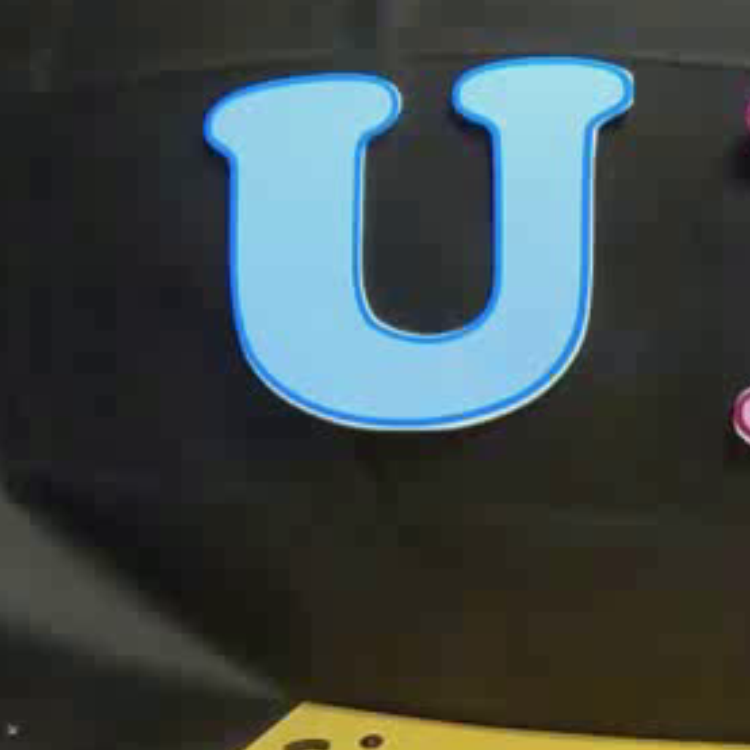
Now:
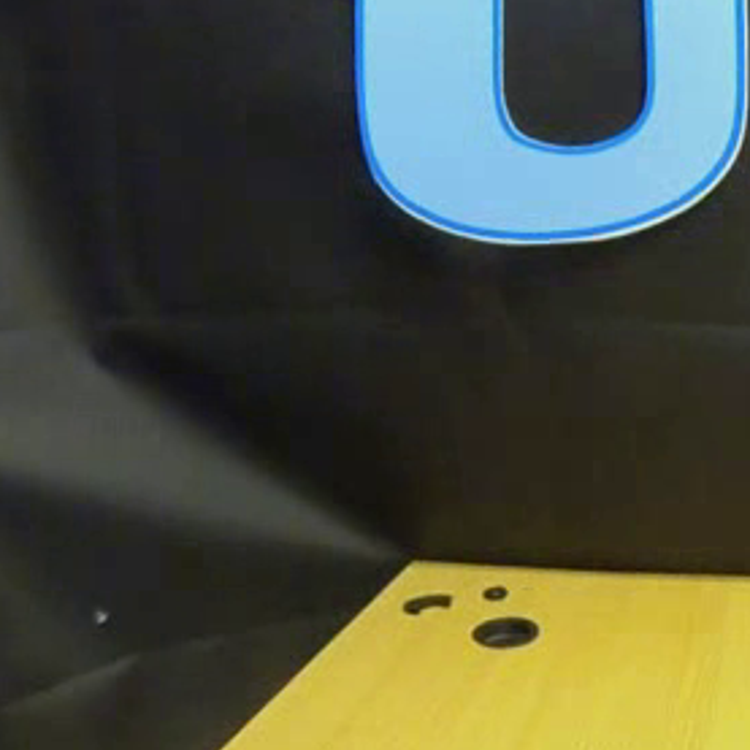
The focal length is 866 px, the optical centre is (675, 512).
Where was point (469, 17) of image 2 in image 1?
[332, 198]
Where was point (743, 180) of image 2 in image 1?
[587, 371]
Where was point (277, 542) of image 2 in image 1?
[172, 677]
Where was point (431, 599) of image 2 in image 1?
[310, 743]
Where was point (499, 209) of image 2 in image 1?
[358, 395]
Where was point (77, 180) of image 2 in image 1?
out of view
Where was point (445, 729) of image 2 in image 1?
out of view
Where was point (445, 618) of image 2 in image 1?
out of view
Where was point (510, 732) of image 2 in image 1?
out of view
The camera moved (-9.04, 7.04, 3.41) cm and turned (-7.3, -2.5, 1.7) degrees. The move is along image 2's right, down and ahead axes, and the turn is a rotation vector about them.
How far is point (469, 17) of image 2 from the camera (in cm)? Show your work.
Match in image 1: (332, 198)
Lens distortion: too large to triangulate
Depth ~ 52.2 cm
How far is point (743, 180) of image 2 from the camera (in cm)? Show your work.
Match in image 1: (587, 371)
Lens distortion: too large to triangulate
Depth ~ 58.0 cm
